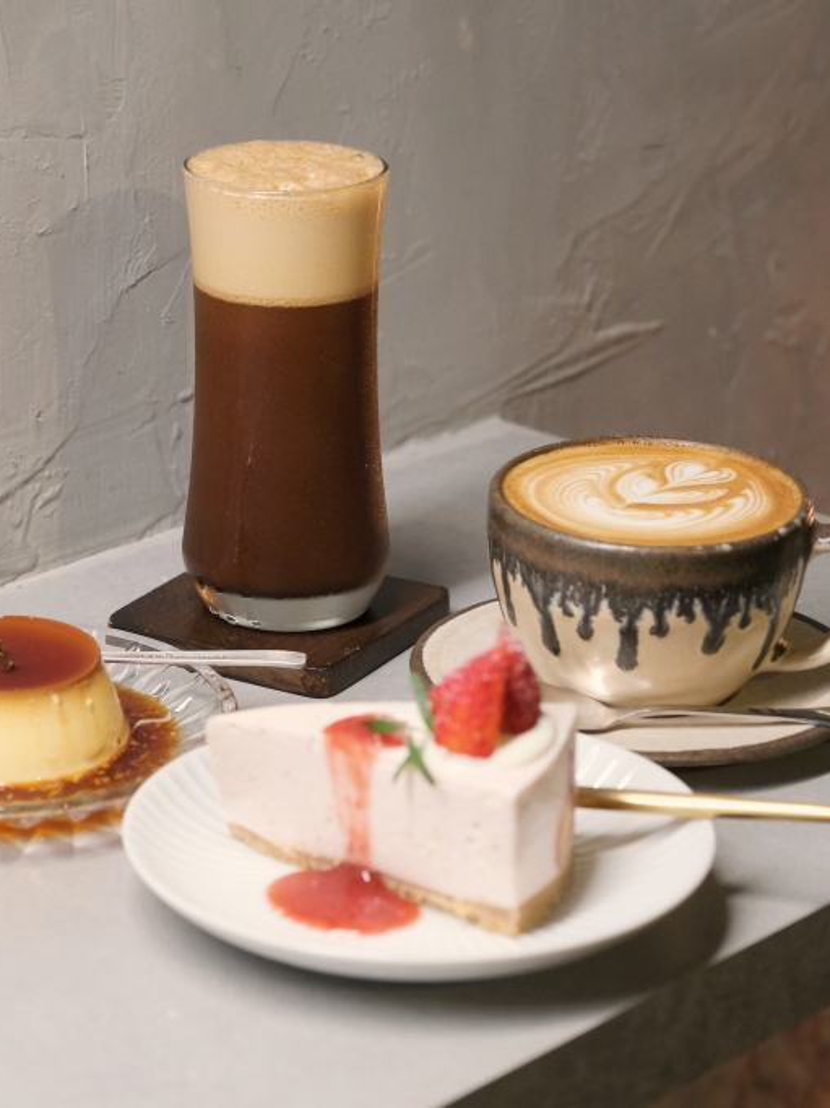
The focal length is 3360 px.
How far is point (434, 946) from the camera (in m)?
0.994
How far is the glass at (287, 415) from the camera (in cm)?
117.4
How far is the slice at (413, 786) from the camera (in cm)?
99.9
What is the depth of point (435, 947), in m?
0.994
